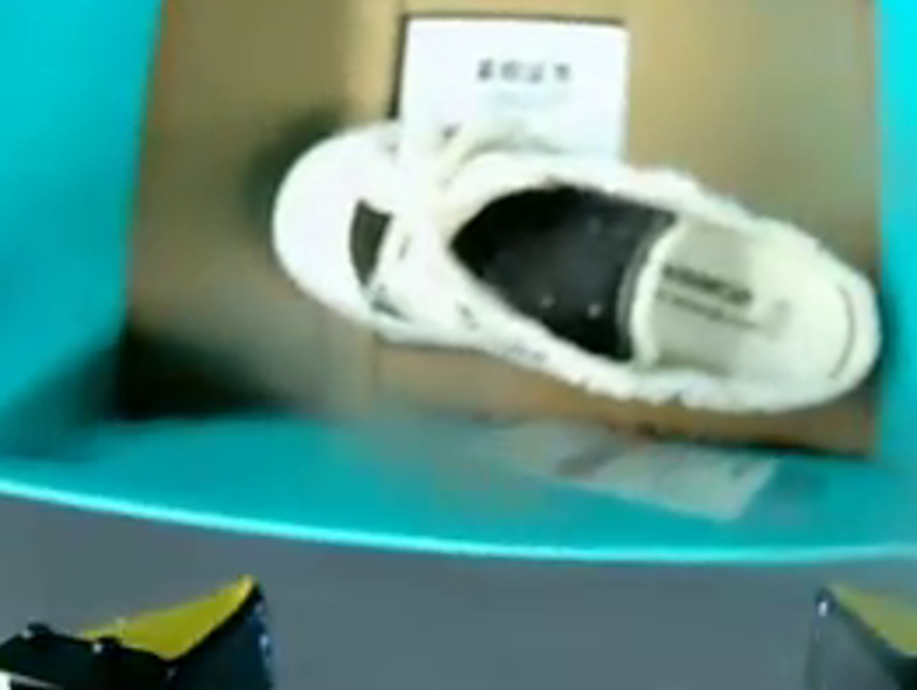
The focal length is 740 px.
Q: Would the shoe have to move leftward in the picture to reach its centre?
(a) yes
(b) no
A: (a)
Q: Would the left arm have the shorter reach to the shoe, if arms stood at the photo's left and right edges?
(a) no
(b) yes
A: (a)
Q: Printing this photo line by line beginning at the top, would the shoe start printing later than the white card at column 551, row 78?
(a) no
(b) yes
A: (b)
